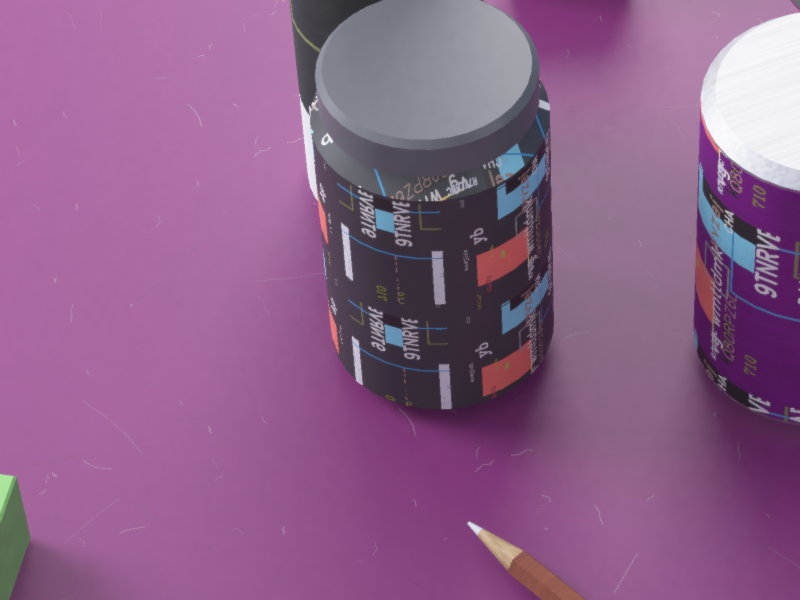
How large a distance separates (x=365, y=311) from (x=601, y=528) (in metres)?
0.10

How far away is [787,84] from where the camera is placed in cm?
89.2

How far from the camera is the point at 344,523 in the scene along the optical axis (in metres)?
0.93

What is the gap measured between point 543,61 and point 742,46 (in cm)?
16.5

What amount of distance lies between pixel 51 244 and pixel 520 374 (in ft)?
0.55

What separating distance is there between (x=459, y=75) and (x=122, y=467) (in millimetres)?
166

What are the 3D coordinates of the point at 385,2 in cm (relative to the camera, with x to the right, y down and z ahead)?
(-0.4, -8.7, 91.0)

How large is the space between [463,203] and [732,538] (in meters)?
0.13

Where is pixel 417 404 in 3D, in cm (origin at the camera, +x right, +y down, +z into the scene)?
(0.5, 3.2, 95.3)

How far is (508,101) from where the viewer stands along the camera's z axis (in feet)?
2.89

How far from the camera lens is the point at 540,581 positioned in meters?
0.91

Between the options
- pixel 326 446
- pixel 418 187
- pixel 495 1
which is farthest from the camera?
pixel 495 1

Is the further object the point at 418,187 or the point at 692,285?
the point at 692,285

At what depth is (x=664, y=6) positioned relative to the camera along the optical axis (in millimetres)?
1075

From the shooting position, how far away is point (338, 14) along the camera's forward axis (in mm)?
942

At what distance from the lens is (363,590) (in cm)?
91.7

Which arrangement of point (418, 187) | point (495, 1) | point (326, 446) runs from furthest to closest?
point (495, 1)
point (326, 446)
point (418, 187)

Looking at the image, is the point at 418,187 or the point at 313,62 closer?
the point at 418,187

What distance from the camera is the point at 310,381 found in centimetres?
97.1

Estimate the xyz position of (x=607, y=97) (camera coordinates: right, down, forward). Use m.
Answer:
(0.069, -0.068, 1.047)

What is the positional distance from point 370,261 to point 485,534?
0.287 feet

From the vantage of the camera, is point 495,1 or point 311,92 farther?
point 495,1

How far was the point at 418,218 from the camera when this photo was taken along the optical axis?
2.920 feet
